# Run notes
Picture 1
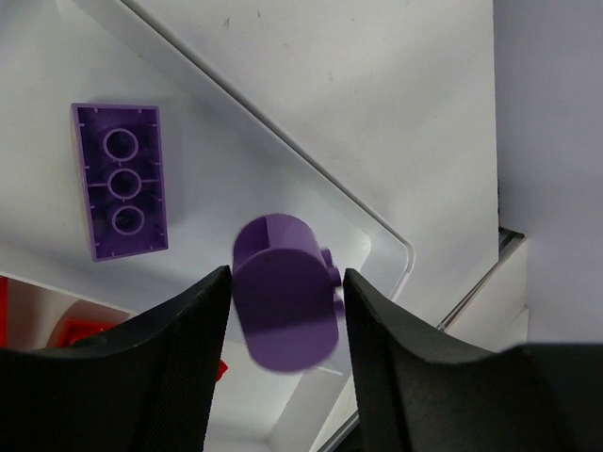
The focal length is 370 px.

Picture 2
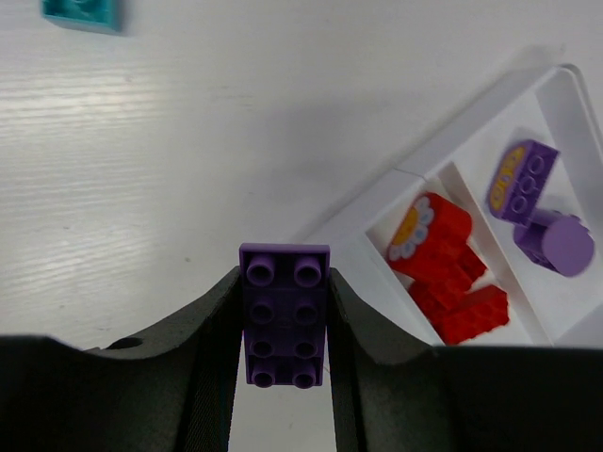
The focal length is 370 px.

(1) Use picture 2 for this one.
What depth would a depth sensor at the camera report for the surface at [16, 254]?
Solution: The surface at [16, 254] sits about 22.7 cm away.
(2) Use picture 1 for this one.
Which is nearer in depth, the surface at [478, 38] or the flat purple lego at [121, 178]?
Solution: Pretty sure it's the flat purple lego at [121, 178].
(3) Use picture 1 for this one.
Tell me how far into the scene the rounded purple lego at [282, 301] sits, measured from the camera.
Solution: Maybe 13.7 cm.
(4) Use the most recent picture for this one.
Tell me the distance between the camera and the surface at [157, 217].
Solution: 24.1 cm from the camera.
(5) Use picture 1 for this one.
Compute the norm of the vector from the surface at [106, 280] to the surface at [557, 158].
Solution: 44.9 cm
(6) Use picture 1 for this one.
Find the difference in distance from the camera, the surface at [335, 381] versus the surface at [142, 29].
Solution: The surface at [335, 381] is 12.4 cm farther back.
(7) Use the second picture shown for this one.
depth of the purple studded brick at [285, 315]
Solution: Approximately 13.3 cm.
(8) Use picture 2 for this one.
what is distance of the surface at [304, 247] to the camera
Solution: Its depth is about 12.6 cm.
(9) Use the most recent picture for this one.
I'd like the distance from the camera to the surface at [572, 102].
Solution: The camera is 26.6 cm from the surface at [572, 102].
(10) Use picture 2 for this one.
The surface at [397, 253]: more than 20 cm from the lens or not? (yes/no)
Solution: yes
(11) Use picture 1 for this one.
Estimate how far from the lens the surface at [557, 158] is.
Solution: It's 40.1 cm away.
